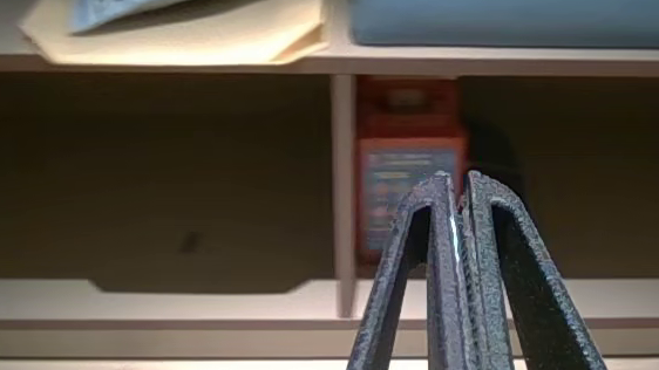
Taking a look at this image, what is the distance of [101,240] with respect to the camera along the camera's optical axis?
1082 millimetres

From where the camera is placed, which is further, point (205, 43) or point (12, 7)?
point (12, 7)

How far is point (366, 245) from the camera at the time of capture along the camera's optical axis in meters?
1.000

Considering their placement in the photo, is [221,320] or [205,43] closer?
[205,43]

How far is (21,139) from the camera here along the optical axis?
129.4 centimetres

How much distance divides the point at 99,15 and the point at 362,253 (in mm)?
434

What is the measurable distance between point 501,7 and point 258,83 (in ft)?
2.147

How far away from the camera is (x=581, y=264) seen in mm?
1009

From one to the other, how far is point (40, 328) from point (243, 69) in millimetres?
466

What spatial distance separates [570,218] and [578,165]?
0.477ft

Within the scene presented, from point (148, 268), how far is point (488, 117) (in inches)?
24.54

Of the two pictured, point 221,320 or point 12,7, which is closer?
point 12,7

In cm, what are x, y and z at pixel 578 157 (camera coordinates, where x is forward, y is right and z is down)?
(122.2, 40.7, -4.5)

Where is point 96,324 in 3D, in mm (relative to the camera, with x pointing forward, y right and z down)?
(964, -287, 175)

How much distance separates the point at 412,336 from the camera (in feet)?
3.098

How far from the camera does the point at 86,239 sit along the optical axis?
1083mm

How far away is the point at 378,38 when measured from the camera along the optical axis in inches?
29.75

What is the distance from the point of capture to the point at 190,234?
1086 millimetres

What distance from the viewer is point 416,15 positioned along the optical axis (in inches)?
29.16

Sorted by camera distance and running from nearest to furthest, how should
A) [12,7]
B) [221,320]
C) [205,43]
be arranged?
[205,43] → [12,7] → [221,320]

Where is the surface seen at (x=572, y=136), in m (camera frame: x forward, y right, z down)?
(1.269, 0.411, -0.082)

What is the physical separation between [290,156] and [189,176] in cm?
16.1

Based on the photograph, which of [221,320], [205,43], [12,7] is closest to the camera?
[205,43]
